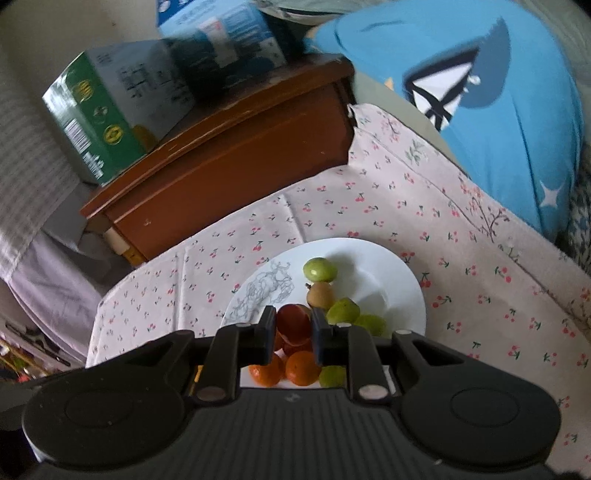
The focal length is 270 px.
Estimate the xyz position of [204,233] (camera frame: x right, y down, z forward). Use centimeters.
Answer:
(-14.8, -2.6, 45.0)

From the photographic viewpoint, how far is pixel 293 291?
0.296 m

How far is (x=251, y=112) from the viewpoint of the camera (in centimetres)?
33.7

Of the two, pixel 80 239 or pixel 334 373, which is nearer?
pixel 334 373

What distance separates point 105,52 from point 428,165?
467 mm

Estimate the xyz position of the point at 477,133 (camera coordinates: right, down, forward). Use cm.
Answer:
(12.9, -8.0, 14.8)

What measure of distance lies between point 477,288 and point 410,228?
0.109 meters

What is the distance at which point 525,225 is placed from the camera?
140 mm

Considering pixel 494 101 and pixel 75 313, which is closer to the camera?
pixel 494 101

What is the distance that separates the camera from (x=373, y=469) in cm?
3.4

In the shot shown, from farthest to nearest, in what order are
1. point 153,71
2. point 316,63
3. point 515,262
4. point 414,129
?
point 153,71
point 316,63
point 414,129
point 515,262

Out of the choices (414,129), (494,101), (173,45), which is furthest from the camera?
(173,45)

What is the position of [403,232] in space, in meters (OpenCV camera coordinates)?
(0.125, -0.018, 0.292)

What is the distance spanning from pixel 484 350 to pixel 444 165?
0.162m

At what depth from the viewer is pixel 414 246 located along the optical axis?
273 mm

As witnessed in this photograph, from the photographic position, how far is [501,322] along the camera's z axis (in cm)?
17.4

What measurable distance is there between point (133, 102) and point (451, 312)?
484mm

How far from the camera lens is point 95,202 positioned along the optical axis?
36.7 cm

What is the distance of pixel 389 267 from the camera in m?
0.254

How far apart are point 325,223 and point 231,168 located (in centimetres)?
17.0

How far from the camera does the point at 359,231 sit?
1.053 ft

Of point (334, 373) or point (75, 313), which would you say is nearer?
point (334, 373)

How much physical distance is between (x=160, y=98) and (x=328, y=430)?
0.535m
